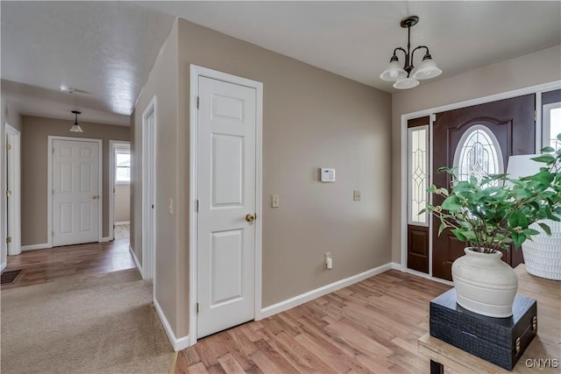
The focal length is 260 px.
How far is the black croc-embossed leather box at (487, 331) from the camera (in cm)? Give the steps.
Endpoints: (429, 329), (537, 329)
Actual size ~ 35.7 cm
Apparent size = 537 - 429 = 108 px
Depth = focal length * actual size / apparent size = 260 * 35.7 / 108 = 85.9 cm
